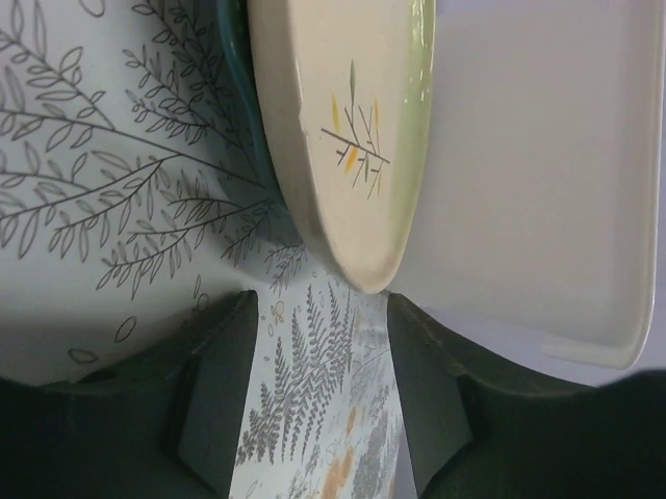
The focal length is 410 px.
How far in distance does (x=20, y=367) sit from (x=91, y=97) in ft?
0.184

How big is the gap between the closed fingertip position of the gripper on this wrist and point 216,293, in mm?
38

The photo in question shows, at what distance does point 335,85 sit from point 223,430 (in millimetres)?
106

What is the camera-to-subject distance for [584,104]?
24.7cm

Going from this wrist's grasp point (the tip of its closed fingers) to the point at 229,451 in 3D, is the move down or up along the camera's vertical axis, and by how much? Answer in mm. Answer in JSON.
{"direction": "down", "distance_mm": 37}

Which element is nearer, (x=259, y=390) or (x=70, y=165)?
(x=70, y=165)

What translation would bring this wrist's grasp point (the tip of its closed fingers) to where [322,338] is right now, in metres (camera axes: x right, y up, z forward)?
(0.000, -0.031, 0.087)

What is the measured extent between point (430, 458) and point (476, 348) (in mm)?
26

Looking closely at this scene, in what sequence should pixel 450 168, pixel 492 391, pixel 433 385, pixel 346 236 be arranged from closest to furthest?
pixel 492 391 < pixel 433 385 < pixel 346 236 < pixel 450 168

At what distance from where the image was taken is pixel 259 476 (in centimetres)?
17.9

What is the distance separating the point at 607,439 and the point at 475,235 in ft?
0.770

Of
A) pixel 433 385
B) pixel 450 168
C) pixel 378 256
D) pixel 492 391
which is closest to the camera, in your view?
pixel 492 391

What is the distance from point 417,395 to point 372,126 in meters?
0.113

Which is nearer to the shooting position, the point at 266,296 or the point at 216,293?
the point at 216,293

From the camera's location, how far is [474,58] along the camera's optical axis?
28.3 centimetres

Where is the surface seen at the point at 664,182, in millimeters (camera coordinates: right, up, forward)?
(205, 43, 243)

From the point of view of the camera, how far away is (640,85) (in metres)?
0.236

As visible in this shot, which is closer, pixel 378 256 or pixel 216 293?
pixel 216 293

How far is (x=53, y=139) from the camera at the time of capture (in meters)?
0.079

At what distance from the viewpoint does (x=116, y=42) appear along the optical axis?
0.292ft

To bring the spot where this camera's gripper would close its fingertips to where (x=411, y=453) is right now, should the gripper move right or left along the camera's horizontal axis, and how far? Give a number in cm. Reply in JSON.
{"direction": "right", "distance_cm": 2.5}

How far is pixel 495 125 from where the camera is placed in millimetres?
267

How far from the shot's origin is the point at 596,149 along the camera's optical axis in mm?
239

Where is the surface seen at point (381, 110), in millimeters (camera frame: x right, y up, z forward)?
(25, 63, 181)

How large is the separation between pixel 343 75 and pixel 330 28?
0.016 meters

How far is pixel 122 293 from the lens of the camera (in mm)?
98

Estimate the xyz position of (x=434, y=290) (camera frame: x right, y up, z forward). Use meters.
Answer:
(0.074, -0.025, 0.274)
